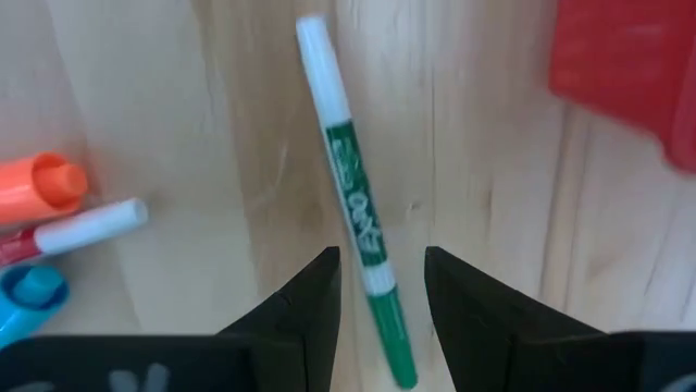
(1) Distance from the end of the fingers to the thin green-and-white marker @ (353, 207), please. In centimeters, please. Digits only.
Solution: 1.9
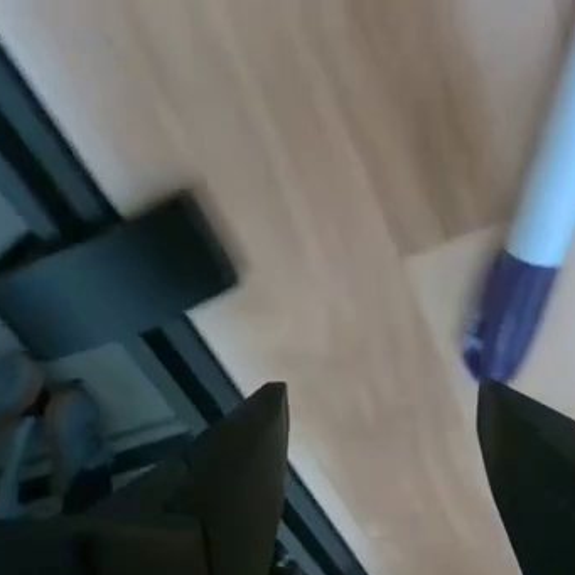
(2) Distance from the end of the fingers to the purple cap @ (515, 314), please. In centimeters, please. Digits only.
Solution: 3.7
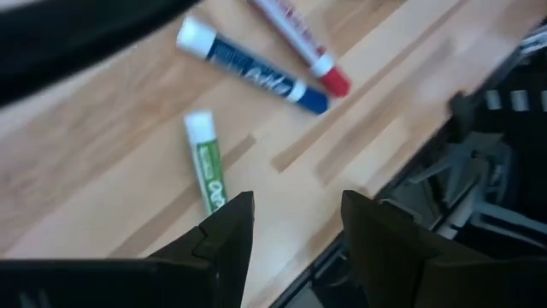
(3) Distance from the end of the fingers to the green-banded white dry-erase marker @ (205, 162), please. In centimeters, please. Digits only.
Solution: 9.4
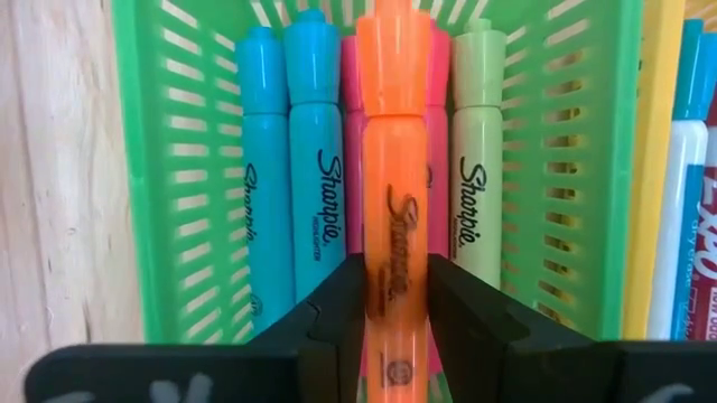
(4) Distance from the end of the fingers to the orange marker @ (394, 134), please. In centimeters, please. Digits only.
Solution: 4.3
